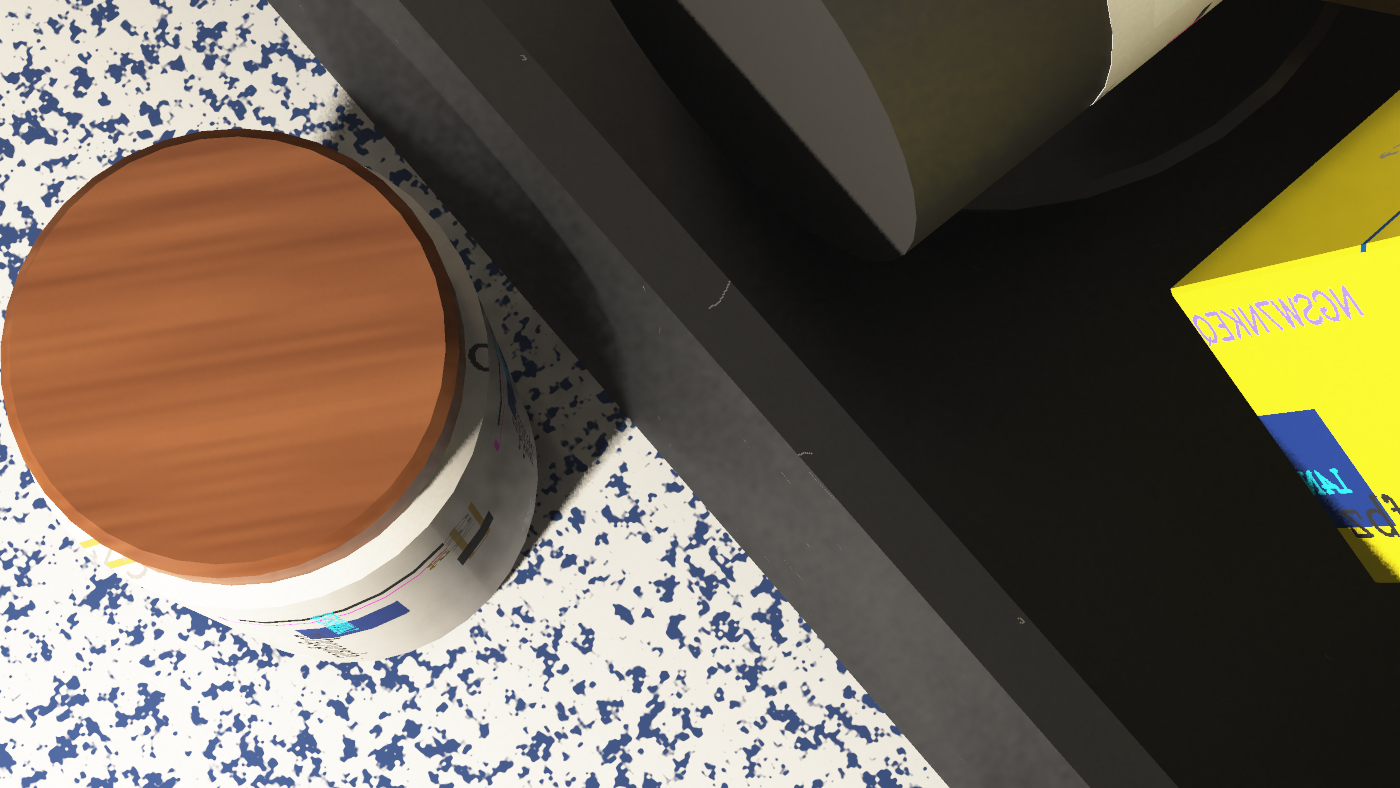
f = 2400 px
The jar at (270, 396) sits 15.1 inches from the camera.
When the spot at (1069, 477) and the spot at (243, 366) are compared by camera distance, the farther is the spot at (1069, 477).
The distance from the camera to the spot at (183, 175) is 15.3 inches.
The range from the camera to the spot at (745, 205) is 21.0 inches.
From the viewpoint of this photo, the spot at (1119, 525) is 20.5 inches away.
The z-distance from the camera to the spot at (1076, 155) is 20.0 inches.
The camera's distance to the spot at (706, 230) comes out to 21.0 inches.
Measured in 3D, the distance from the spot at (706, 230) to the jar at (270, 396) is 6.7 inches.
